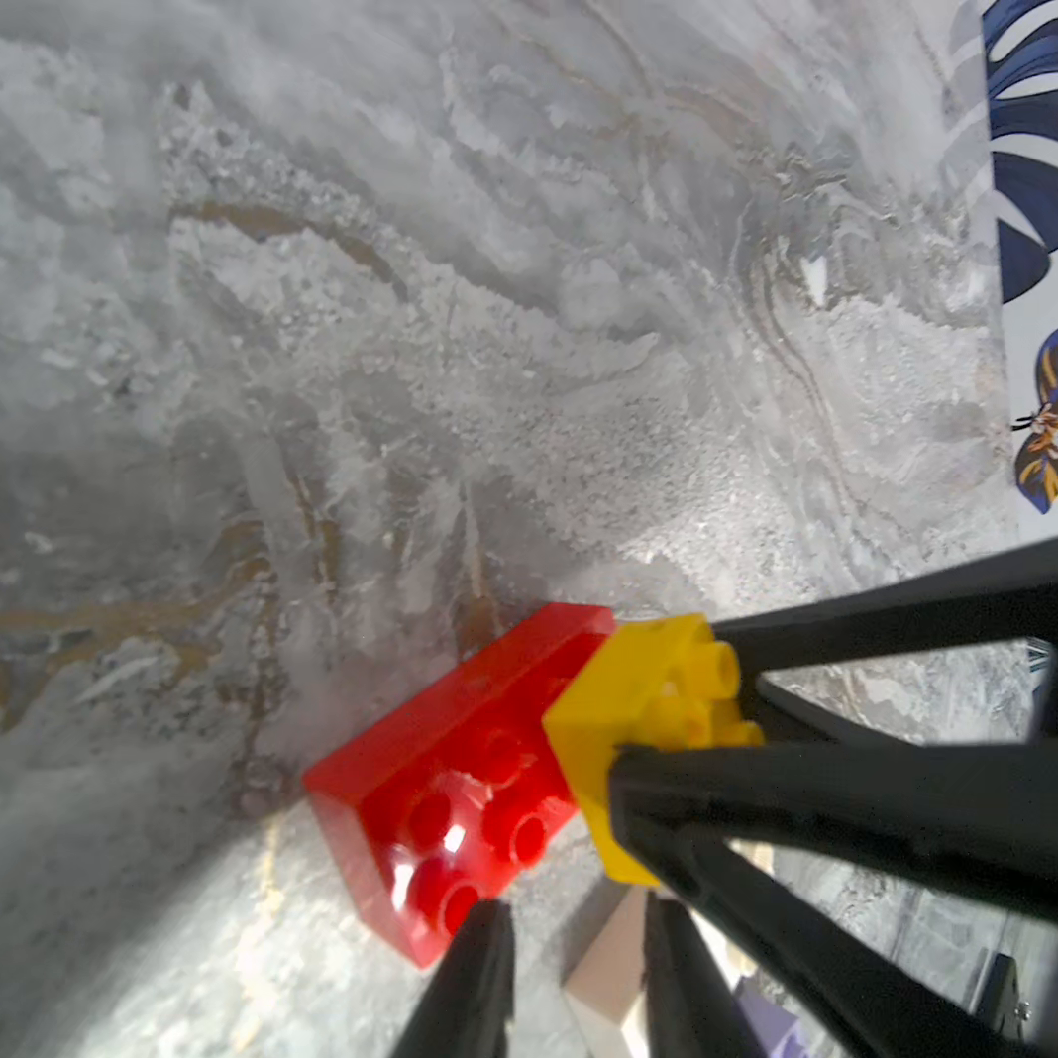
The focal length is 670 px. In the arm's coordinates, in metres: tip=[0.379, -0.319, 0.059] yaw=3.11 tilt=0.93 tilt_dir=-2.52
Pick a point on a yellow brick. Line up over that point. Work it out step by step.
Yellow brick: at (652, 690)
Going straight down, the gripper lands at: (482, 890)
Offset right in the picture ≈ 0.017 m
Offset up in the picture ≈ 0.032 m
Picture right, in the arm's axes = (cos(yaw), sin(yaw)) = (cos(3.11), sin(3.11)) = (-1.000, 0.032)
Picture up, in the arm's axes = (-sin(yaw), cos(yaw)) = (-0.032, -1.000)
Move = offset right × picture right + offset up × picture up = 0.017 × (-1.000, 0.032) + 0.032 × (-0.032, -1.000) = (-0.018, -0.031) m
New position = tip + move = (0.379, -0.319) + (-0.018, -0.031) = (0.361, -0.350) m
Length of the move = √((-0.018)² + (-0.031)²) = 0.036 m
Already lined up (within 0.02 m)? 0.036 ≥ 0.02, so no
